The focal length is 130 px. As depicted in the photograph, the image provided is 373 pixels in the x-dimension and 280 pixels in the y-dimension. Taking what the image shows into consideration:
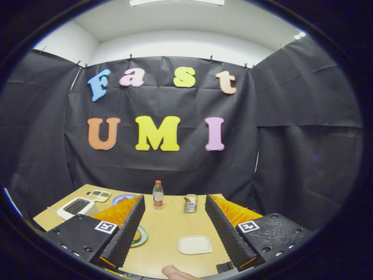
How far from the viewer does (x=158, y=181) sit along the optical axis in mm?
635

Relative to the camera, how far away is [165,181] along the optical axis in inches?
37.61

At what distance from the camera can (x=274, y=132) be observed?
2.628 ft

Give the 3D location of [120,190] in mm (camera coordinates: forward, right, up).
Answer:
(889, -557, -499)

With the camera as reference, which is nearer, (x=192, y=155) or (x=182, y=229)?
(x=182, y=229)

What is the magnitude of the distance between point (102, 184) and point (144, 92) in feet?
3.231

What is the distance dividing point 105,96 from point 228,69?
119.1 cm

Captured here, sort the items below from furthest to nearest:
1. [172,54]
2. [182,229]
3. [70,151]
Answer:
[172,54], [70,151], [182,229]

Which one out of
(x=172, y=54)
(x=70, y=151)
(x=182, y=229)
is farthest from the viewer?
(x=172, y=54)

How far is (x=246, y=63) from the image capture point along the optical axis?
3.156 ft

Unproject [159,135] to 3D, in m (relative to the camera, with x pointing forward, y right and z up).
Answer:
(0.959, -0.206, 0.037)

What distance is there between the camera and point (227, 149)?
1014 millimetres

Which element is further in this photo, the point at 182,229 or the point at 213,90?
the point at 213,90

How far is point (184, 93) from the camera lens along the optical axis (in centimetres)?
96.0

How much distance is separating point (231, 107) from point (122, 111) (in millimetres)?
910

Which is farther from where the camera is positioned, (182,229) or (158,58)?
(158,58)

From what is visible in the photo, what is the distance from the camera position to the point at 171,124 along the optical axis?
965 millimetres

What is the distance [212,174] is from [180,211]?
0.491 metres

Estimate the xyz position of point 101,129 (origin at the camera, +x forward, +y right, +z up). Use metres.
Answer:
(0.871, -0.712, 0.105)

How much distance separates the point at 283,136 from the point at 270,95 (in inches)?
15.80

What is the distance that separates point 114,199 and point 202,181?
71.4 cm

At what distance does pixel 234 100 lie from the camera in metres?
0.990

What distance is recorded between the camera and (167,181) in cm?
95.7
